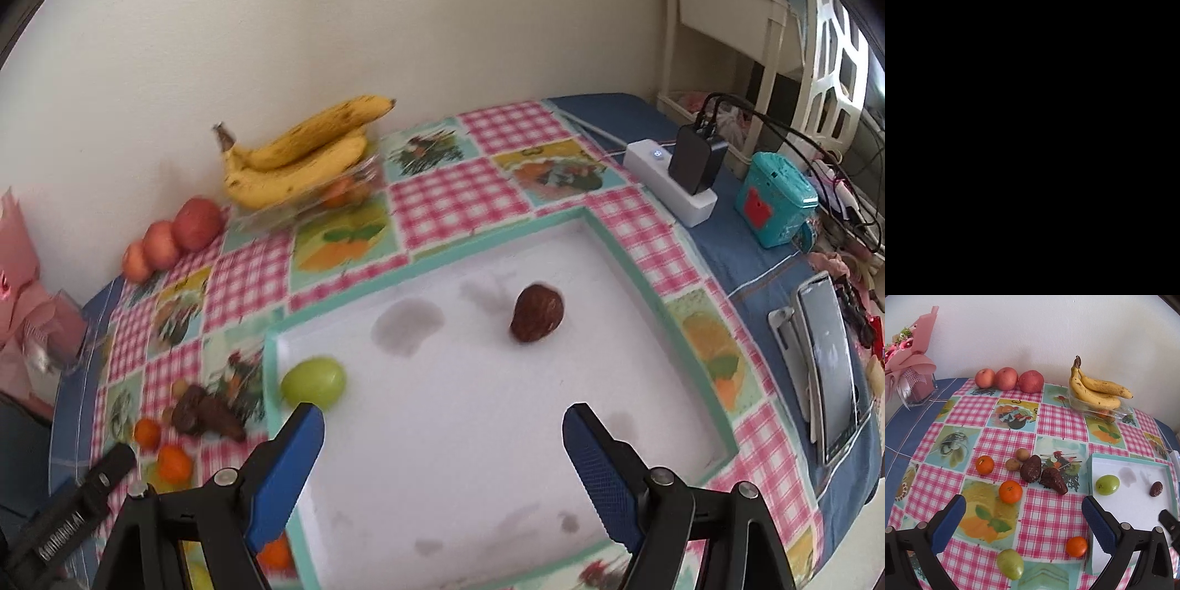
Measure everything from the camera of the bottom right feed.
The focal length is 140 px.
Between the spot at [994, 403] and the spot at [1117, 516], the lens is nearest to the spot at [1117, 516].
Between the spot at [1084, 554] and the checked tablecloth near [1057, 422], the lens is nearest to the spot at [1084, 554].
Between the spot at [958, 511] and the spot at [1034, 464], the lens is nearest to the spot at [958, 511].
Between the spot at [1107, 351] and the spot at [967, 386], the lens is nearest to the spot at [1107, 351].
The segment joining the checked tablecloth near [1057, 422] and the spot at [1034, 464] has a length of 14.4 centimeters.
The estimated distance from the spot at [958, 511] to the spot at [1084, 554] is 22.0 centimeters.
